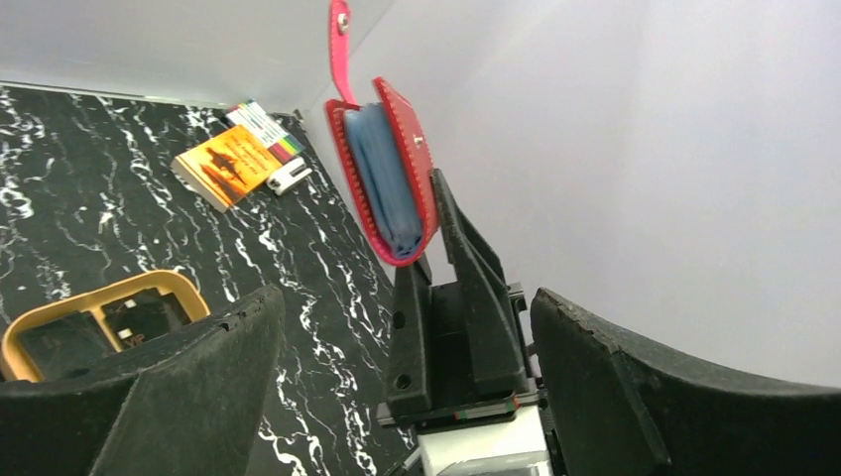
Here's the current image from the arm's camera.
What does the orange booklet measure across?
I'd estimate 0.107 metres.
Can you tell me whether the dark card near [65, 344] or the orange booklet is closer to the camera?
It's the dark card.
